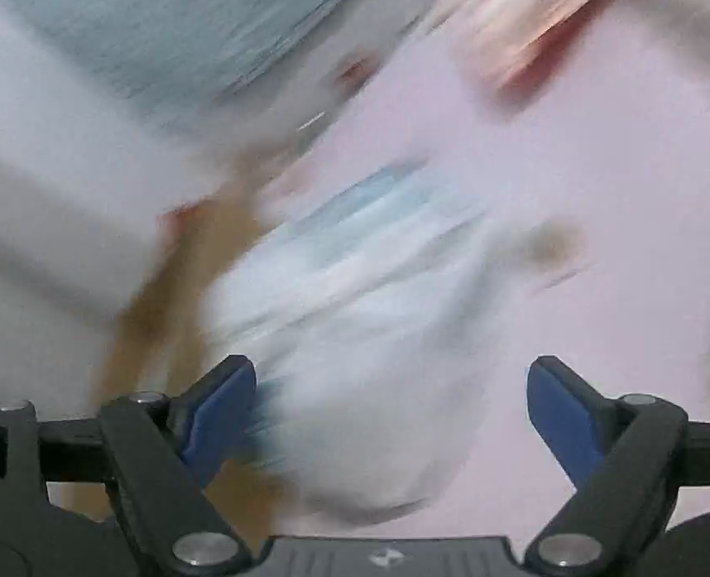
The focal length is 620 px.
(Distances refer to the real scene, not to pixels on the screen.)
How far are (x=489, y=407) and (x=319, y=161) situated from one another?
21.30 inches

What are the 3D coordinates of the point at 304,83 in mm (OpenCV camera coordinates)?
(-180, -700, 2037)

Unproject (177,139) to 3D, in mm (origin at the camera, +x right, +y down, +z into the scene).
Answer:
(-664, -541, 2188)

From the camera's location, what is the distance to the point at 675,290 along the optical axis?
0.257 metres

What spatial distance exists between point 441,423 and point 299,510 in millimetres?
179

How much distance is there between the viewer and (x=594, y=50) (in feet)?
1.237

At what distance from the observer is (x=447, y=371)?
0.367 metres

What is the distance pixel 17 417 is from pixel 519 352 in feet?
0.975

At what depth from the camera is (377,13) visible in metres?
1.865

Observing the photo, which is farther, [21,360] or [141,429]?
[21,360]

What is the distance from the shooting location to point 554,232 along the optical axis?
1.175ft

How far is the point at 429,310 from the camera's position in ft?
1.239

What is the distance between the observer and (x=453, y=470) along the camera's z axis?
1.095ft

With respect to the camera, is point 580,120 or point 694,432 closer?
point 694,432

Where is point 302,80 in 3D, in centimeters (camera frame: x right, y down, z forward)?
(-18.5, -70.6, 203.0)

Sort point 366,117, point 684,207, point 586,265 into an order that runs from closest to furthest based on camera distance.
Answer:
point 684,207
point 586,265
point 366,117

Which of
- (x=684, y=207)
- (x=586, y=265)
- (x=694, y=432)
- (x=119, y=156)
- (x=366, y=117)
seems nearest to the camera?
(x=694, y=432)

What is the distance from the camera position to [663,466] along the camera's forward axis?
0.232ft

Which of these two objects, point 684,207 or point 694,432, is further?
point 684,207

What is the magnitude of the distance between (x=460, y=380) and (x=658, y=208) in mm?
154

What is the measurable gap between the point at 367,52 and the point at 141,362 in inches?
59.46

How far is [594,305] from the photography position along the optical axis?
0.999 ft

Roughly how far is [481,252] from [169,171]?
6.268 feet
